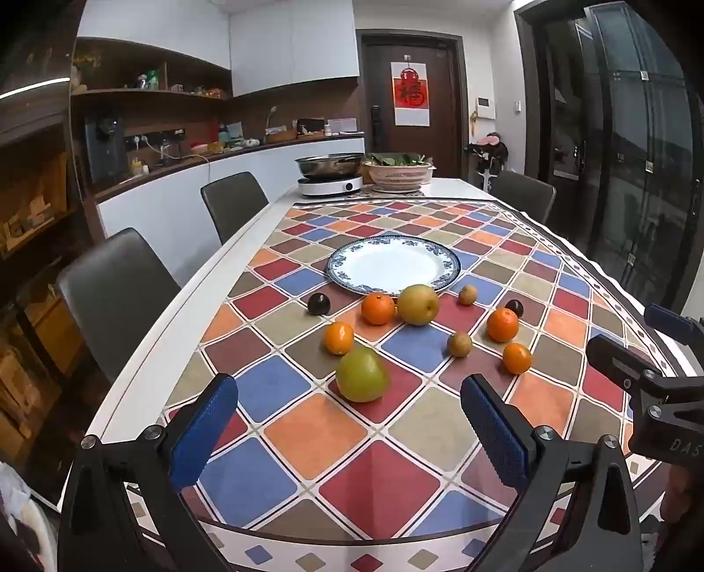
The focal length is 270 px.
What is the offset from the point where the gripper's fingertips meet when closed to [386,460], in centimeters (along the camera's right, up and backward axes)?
(2.9, -9.1, -5.4)

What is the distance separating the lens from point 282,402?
0.24m

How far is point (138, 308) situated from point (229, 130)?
6.838ft

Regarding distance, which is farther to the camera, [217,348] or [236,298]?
[236,298]

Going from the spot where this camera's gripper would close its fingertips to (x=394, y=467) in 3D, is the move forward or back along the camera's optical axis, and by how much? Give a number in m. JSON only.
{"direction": "forward", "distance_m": 0.047}

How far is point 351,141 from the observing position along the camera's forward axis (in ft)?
5.98

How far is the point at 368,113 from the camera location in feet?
6.38

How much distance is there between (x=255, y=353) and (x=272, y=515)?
18.6 centimetres

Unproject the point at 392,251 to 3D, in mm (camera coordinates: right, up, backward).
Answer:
(79, 86, -483)

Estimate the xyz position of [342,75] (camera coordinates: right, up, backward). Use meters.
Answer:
(-0.048, 1.657, -1.501)

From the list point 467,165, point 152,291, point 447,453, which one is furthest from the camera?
point 467,165

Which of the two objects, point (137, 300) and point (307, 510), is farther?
point (137, 300)

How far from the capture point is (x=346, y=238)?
567 millimetres

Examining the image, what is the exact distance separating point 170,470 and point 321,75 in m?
2.25

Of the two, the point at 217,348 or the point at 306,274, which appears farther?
the point at 306,274

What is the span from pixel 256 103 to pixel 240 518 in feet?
8.56

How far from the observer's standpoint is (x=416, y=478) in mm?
168

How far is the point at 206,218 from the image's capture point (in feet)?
4.13

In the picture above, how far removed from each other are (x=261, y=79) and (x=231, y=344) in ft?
7.13

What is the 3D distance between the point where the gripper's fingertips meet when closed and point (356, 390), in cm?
9.2

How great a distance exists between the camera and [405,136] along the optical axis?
7.056 ft

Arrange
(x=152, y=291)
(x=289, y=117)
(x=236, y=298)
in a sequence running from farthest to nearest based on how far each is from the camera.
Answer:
(x=289, y=117) → (x=152, y=291) → (x=236, y=298)

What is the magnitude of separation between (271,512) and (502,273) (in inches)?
17.95

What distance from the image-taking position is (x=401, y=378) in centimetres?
25.3

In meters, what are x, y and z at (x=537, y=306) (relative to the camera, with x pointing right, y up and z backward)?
(0.273, -0.011, -0.324)

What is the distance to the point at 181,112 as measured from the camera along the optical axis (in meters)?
1.32

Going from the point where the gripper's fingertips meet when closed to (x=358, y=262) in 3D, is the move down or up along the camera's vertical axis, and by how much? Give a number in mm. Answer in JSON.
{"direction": "up", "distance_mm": 98}
